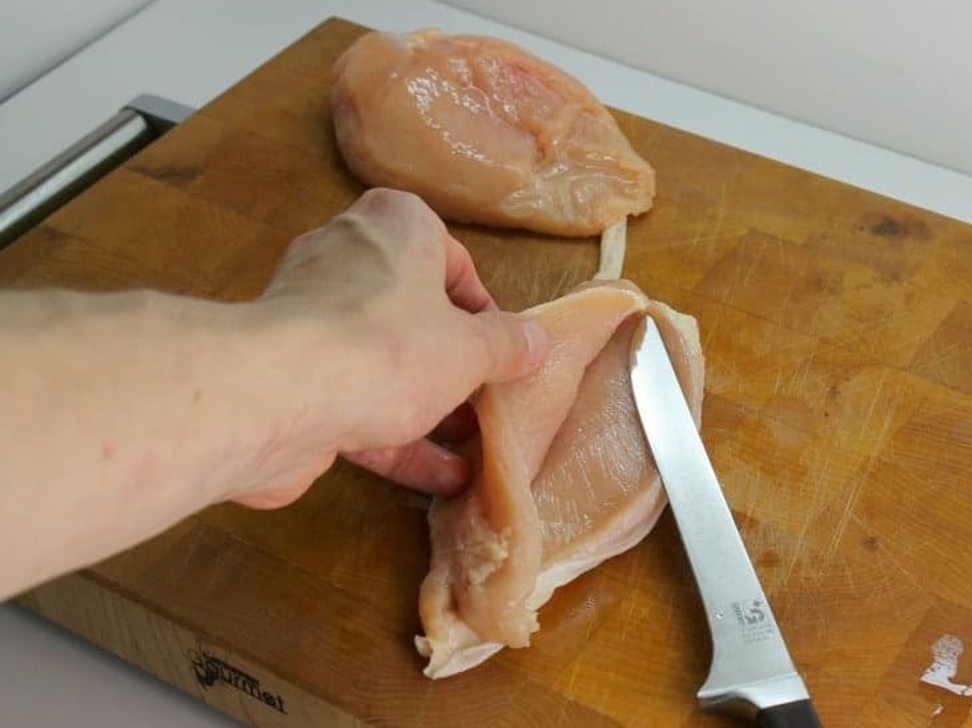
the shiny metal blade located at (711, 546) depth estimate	84.2 centimeters.
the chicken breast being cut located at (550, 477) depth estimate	86.7 centimeters.
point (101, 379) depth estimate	66.5 centimeters.
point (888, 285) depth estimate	95.8 centimeters.
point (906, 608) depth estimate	83.5 centimeters.
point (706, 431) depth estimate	90.0 centimeters.
